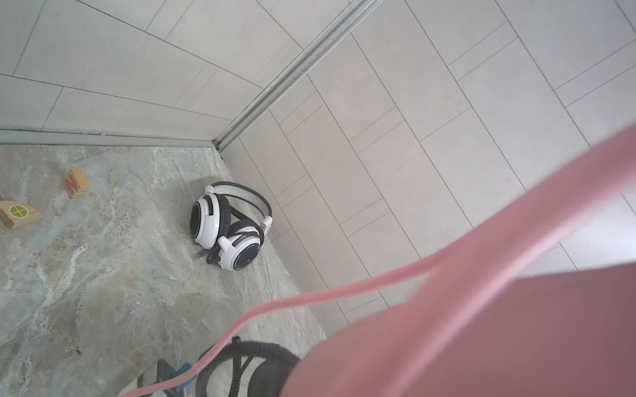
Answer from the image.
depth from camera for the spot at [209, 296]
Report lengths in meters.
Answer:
0.496 m
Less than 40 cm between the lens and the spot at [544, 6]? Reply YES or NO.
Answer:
NO
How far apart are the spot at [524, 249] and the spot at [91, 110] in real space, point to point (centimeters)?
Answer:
57.8 cm
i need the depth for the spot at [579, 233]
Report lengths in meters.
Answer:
0.675 m
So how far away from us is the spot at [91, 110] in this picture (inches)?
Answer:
17.2 in
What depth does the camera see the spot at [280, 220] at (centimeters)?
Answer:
84.2 cm
